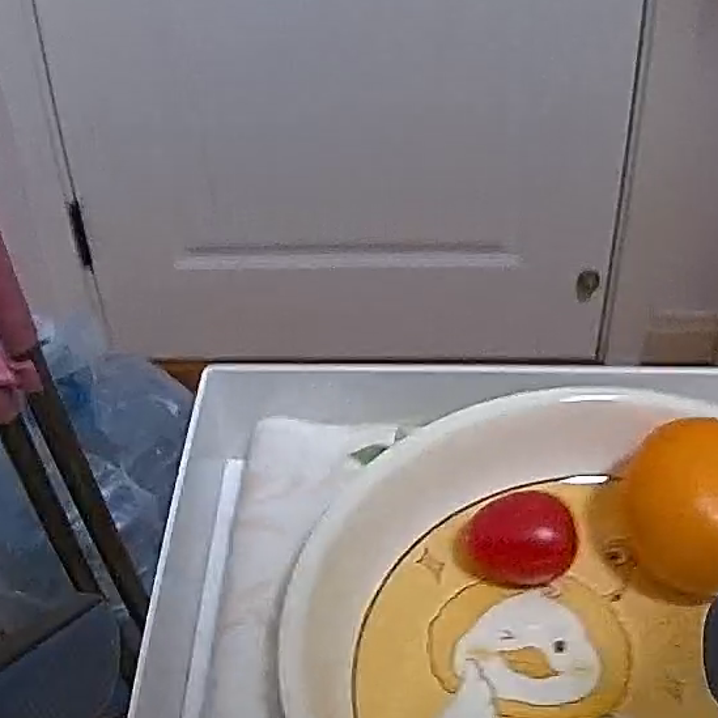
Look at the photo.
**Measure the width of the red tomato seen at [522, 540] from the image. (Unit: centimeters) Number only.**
3.5

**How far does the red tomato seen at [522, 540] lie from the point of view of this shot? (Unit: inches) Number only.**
11.7

